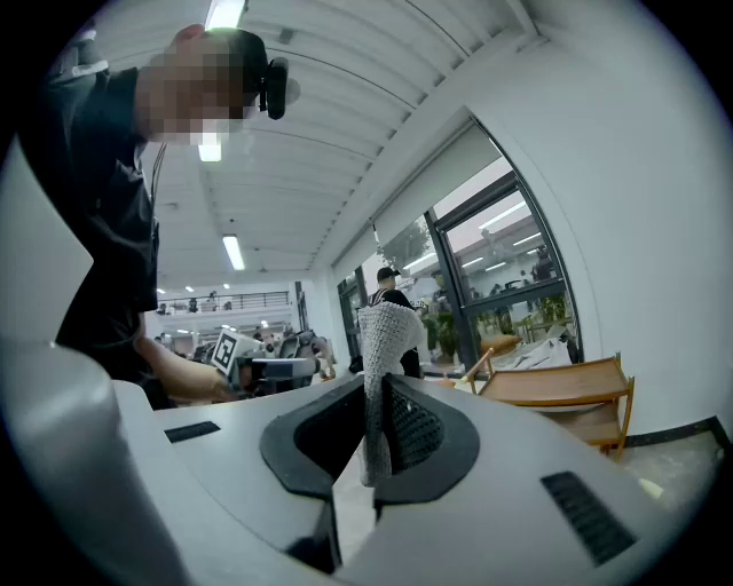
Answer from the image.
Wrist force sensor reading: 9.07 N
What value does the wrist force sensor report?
The wrist force sensor reports 9.07 N.

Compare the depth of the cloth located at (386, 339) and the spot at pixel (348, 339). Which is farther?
the spot at pixel (348, 339)

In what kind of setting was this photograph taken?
It was taken in a large indoor room with white walls, ceiling strip lights and tall dark-framed windows.

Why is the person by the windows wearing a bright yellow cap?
The cap is black, not yellow.

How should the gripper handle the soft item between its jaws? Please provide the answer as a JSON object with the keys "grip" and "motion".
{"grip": "gentle but secure, to avoid stretching or snagging the knit", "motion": "slow and smooth, keeping loose fabric clear of obstacles"}

